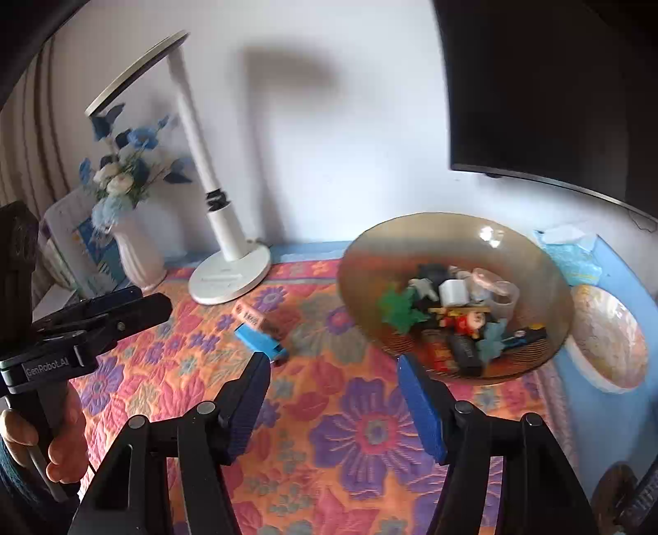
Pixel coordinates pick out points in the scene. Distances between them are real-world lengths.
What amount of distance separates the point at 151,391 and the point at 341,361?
25.3cm

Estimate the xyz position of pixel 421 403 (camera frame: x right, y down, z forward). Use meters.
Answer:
(0.033, 0.041, 0.083)

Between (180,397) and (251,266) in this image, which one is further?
(251,266)

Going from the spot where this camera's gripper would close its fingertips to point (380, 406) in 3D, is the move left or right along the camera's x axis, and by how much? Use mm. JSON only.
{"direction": "right", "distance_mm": 44}

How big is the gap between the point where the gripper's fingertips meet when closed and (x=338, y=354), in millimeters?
143

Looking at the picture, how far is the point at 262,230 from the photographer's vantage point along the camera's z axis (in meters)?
0.487

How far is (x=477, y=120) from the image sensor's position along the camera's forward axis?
0.697 feet

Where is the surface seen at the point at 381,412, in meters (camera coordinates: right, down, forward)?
(0.045, 0.110, 0.210)

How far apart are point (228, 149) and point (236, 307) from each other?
0.975 ft

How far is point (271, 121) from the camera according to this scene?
34.1 centimetres

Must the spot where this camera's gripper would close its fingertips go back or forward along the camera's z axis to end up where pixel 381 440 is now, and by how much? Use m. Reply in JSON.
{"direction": "forward", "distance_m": 0.060}

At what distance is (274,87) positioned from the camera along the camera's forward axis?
11.81 inches

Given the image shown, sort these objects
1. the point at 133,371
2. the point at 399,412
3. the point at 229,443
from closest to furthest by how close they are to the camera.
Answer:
the point at 229,443
the point at 399,412
the point at 133,371

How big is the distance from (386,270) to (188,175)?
1.380ft

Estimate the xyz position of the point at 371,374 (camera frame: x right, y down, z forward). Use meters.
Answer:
(0.039, 0.083, 0.243)

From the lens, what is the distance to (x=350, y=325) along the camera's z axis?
0.981 ft

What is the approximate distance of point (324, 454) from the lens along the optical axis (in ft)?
0.614

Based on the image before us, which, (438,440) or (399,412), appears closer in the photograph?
(438,440)

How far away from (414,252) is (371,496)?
1.006 ft

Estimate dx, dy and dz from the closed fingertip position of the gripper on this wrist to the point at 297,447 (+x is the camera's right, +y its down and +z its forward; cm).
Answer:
(-3.2, 10.2, 6.5)

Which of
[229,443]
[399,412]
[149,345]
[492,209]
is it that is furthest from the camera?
[492,209]

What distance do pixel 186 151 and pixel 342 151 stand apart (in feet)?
1.007

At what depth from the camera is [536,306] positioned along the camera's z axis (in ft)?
0.748

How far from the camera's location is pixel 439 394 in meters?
0.081

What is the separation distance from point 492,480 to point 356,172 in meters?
0.442

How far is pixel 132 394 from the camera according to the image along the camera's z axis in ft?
0.805

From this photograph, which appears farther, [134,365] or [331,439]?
[134,365]
